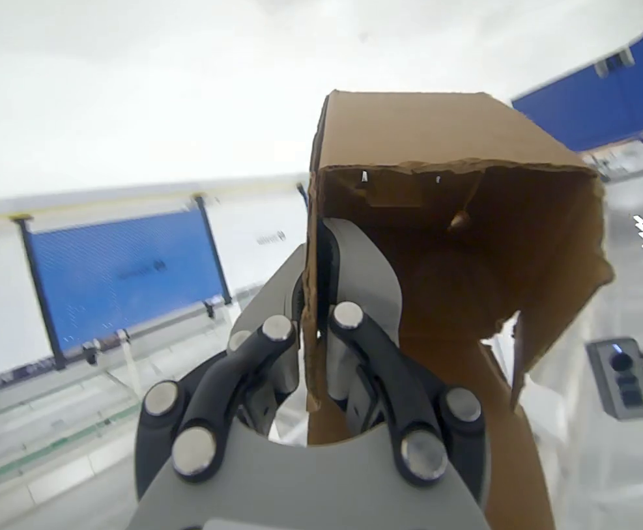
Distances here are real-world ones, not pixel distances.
Prompt: Please compute the straight-line distance between the point at (121, 404) and the point at (400, 195).
Response: 18.7ft

Prompt: Please compute the straight-line distance between the point at (421, 310) and the point at (10, 245).
Response: 10.1ft

Prompt: Please compute the straight-line distance between the point at (140, 306) and the point at (28, 484).
Response: 10.8ft

Prompt: Ranking the point at (10, 245) and the point at (121, 404) by distance from the camera, which comes out farther?
Response: the point at (121, 404)

